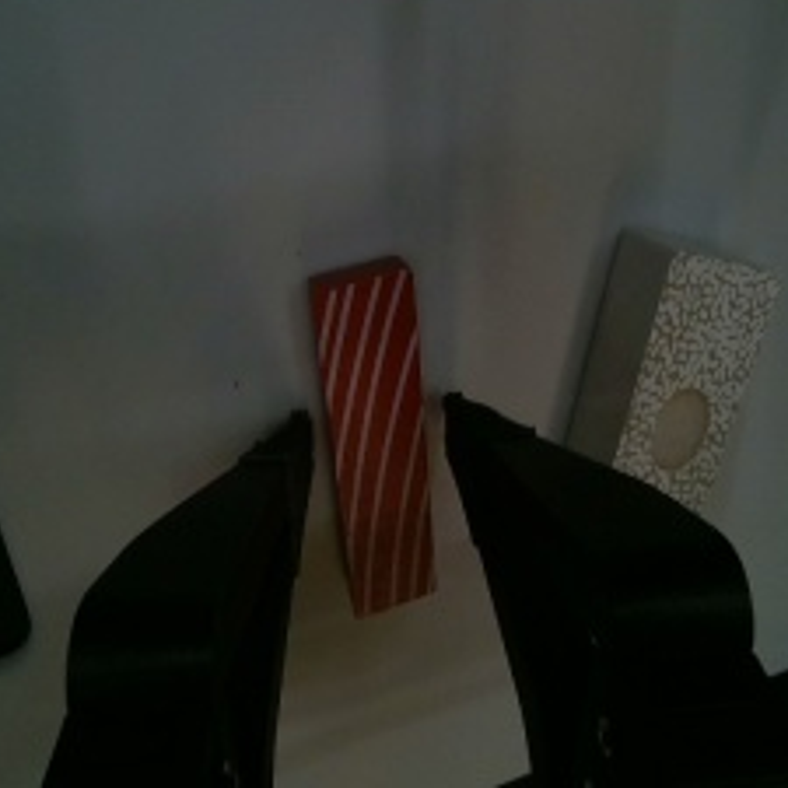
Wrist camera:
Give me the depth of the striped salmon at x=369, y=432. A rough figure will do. 14 cm
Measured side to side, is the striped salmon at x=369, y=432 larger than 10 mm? yep
